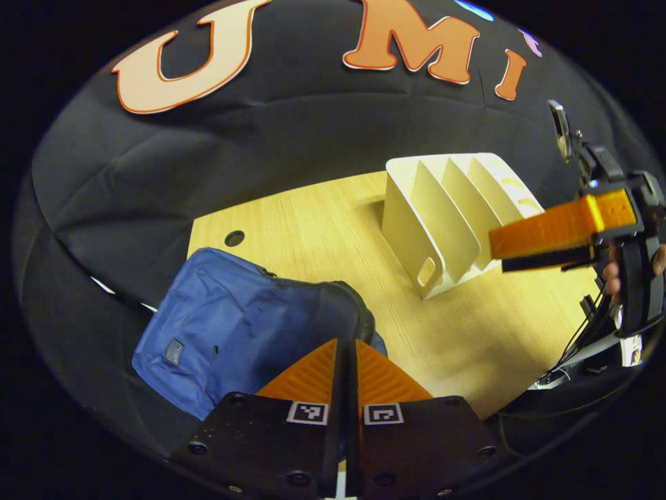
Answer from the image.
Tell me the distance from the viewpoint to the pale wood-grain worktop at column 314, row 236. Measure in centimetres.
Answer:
About 53.4 cm.
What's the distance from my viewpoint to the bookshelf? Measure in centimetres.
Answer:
About 38.7 cm.
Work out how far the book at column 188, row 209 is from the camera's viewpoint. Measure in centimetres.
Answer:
Not in the image.
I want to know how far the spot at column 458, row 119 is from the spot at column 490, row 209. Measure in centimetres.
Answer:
About 38.5 cm.
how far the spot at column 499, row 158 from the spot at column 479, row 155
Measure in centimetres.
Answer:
About 7.1 cm.
